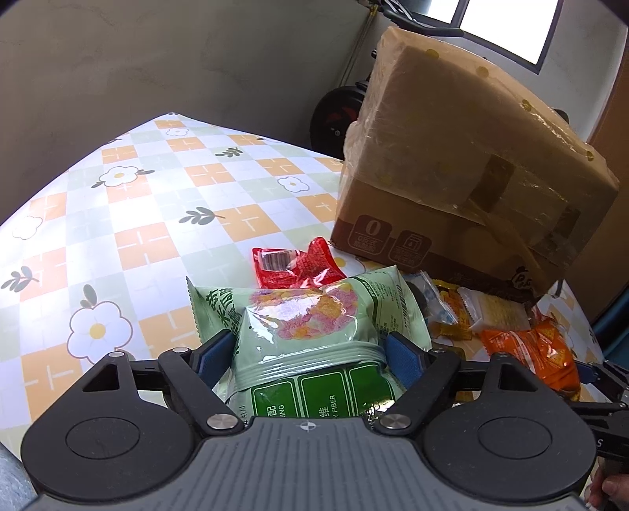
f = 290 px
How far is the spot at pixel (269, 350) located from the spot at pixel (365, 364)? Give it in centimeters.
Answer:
About 4.1 centimeters
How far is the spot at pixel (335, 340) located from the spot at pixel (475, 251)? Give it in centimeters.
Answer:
About 22.2 centimeters
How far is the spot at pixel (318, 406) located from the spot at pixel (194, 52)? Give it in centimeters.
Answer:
About 116.4 centimeters
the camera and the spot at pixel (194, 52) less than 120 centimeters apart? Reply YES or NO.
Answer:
YES
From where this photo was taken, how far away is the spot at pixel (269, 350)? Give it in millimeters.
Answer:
About 121 millimeters
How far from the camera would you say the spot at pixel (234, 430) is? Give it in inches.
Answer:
About 2.3 inches
